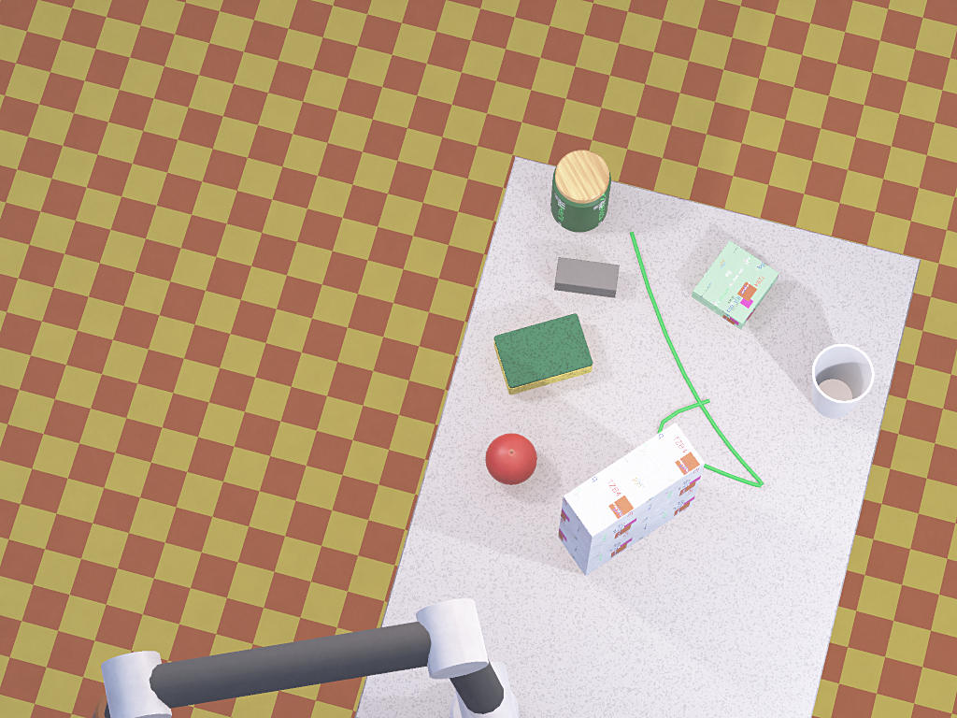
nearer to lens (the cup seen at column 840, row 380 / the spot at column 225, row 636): cup seen at column 840, row 380
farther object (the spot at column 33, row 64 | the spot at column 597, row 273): spot at column 33, row 64
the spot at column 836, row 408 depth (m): 3.72
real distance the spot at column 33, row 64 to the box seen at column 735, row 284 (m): 1.39
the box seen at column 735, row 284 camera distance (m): 3.82
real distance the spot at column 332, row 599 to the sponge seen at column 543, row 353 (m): 0.79
